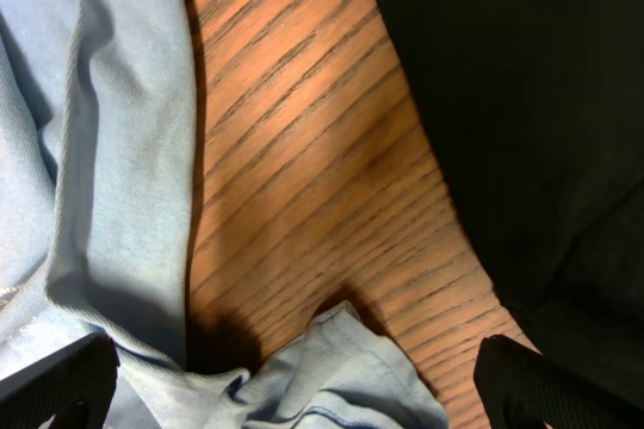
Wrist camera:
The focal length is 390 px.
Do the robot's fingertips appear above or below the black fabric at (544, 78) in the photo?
below
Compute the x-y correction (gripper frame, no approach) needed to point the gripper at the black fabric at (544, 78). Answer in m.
right by 0.082, up by 0.059
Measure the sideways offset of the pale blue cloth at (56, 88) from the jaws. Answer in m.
left by 0.094
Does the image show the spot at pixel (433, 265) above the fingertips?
yes
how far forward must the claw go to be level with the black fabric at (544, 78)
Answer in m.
0.063
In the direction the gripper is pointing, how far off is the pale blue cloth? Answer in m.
0.085
